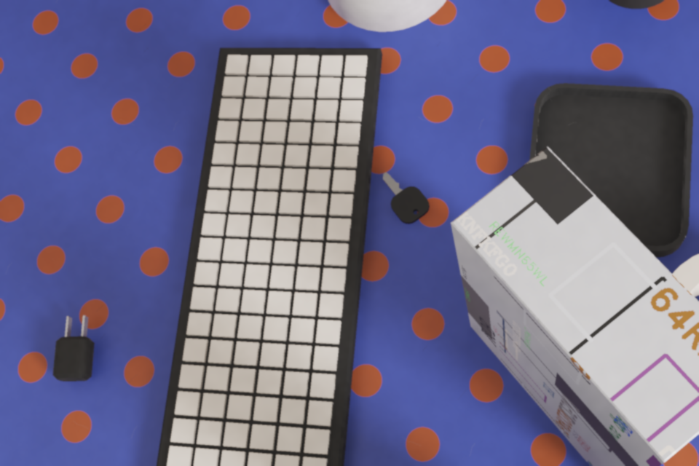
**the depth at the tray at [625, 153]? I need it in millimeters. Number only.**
709

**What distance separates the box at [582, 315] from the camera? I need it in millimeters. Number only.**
458

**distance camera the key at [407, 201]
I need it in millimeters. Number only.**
724

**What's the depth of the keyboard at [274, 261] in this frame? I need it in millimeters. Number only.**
711

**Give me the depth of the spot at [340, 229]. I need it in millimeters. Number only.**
711

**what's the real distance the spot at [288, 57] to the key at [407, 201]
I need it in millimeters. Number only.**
150

